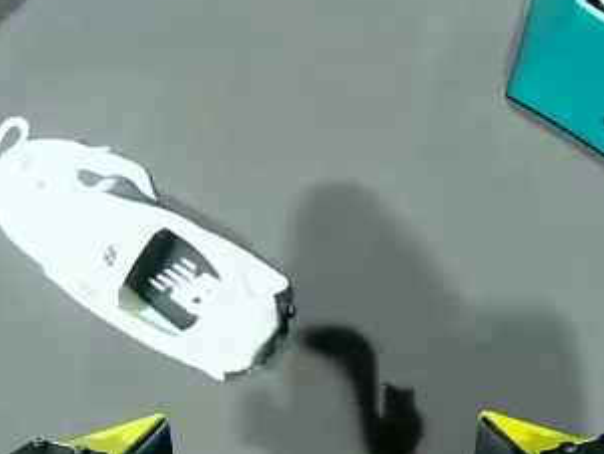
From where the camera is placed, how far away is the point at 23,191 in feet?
0.907

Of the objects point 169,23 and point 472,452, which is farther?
point 169,23

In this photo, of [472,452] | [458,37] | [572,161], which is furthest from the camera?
[458,37]

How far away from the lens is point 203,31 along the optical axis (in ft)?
1.226

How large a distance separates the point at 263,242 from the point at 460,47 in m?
0.253

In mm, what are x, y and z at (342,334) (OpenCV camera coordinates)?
(30, 80, 311)

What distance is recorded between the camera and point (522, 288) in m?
0.308

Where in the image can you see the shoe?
(131, 260)

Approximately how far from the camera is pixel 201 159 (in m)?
0.346

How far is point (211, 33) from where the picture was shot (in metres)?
0.372

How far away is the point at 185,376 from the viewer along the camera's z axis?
312 millimetres

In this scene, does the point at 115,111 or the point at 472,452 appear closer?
the point at 472,452

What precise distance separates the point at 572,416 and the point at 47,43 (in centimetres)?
65.0

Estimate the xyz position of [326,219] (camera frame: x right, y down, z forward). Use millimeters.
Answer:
(18, -6, 329)

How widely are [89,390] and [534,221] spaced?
405mm

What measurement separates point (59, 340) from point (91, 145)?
7.01 inches

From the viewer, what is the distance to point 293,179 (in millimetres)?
338

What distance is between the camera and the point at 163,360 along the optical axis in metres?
0.316
